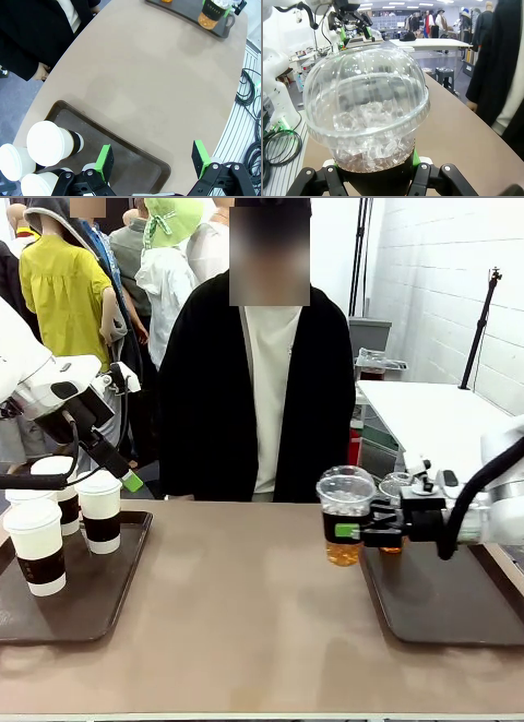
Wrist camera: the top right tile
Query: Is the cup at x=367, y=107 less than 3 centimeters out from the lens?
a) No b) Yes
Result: a
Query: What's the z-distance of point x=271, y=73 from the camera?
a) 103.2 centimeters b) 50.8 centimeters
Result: b
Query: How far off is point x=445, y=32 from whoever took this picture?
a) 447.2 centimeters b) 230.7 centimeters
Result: a
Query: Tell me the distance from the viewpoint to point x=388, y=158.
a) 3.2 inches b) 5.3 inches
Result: a
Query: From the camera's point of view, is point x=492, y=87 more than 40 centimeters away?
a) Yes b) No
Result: a
